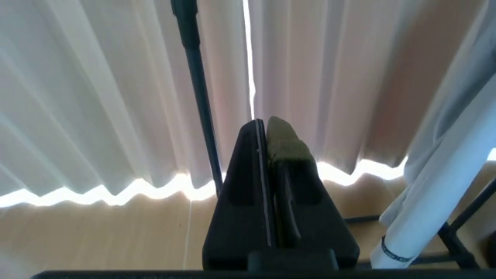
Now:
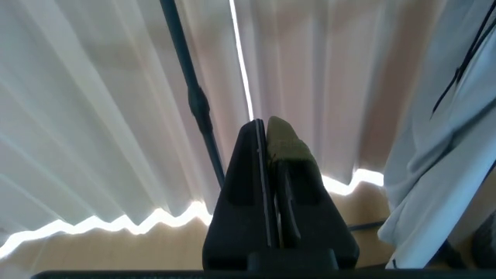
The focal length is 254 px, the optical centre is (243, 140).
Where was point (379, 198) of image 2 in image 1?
[382, 190]
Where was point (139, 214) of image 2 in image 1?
[117, 184]
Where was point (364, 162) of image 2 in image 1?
[370, 152]
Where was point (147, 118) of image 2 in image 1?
[131, 64]
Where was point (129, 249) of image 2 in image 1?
[101, 220]
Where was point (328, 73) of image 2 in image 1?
[344, 32]
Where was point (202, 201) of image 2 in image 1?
[188, 174]
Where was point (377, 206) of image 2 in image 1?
[379, 198]
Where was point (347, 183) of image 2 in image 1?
[349, 173]
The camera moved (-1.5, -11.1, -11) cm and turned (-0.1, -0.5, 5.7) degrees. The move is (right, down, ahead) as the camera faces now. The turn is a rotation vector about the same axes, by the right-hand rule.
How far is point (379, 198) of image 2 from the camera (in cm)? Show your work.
Same point in image 1: (382, 190)
Lens distortion: small
Without the rotation = (382, 190) rotated by (0.1, 0.5, -5.7) degrees = (389, 176)
Shift in y = 176 - 198 = -22 px
Pixels from centre = 176 - 140 = 36 px
Depth = (focal length * move down - pixels from centre * move ahead) / shift = (254 * (-11.1) - 36 * (-11)) / (-22) = (-2819.4 - (-396)) / (-22) = -2423.4 / (-22) = 110.2 cm
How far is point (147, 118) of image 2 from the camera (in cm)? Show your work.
Same point in image 1: (131, 64)
Lens distortion: small
Without the rotation = (131, 64) rotated by (0.1, 0.5, -5.7) degrees = (127, 75)
Shift in y = 75 - 118 = -43 px
Pixels from centre = 75 - 140 = -65 px
Depth = (focal length * move down - pixels from centre * move ahead) / shift = (254 * (-11.1) - (-65) * (-11)) / (-43) = (-2819.4 - 715) / (-43) = -3534.4 / (-43) = 82.2 cm
